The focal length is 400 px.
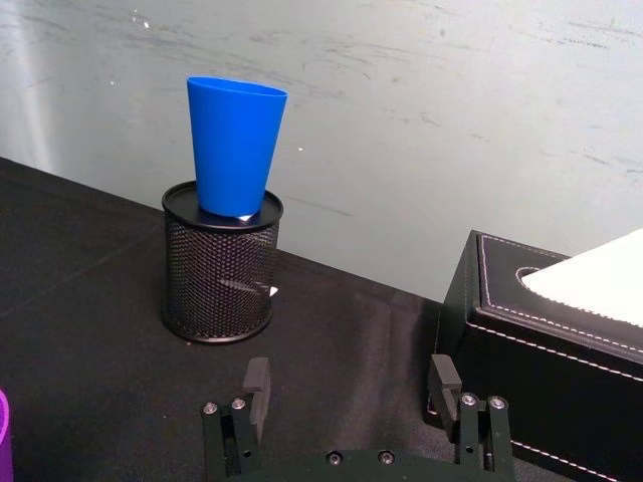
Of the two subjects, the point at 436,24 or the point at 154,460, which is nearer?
the point at 154,460

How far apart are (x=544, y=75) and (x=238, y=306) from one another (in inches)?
19.50

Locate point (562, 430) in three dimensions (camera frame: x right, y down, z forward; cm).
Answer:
(14.4, 11.3, 23.4)

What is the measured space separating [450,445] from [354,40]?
0.539m

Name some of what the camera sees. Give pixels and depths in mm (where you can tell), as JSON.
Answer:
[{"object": "black worktop", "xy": [90, 341], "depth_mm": 274}, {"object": "black mesh pen holder", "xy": [219, 274]}]

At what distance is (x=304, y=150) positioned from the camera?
67.2cm

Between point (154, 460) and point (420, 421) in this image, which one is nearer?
point (154, 460)

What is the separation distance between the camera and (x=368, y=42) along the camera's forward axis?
22.60 inches

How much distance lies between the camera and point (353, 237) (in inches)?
27.65

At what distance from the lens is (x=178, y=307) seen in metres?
0.288

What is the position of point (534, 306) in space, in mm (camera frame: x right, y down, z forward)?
(129, 40, 237)

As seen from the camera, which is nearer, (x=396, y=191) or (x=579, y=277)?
(x=579, y=277)

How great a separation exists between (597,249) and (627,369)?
8.7 cm

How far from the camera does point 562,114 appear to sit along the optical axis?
52.3cm

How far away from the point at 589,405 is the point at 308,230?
54.8cm

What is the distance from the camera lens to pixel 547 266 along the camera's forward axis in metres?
0.294

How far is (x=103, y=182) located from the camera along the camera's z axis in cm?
87.6

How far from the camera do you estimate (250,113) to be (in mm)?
232
